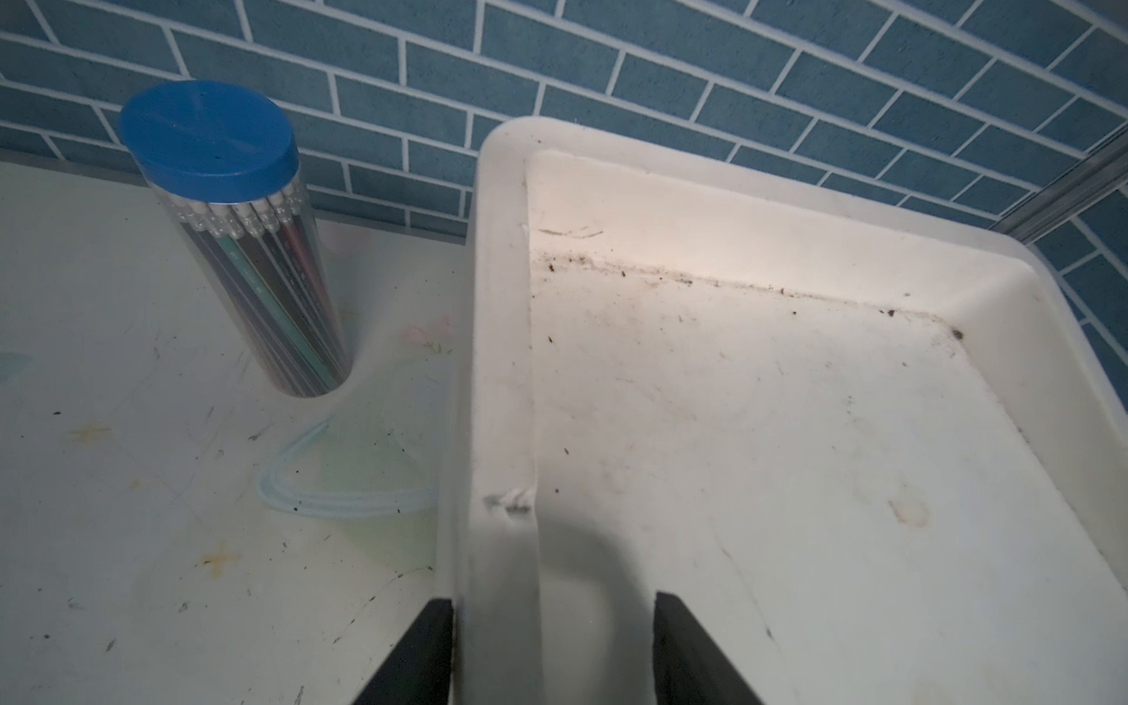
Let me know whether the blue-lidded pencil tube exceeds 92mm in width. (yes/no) no
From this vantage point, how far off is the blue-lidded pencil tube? 185mm from the camera.
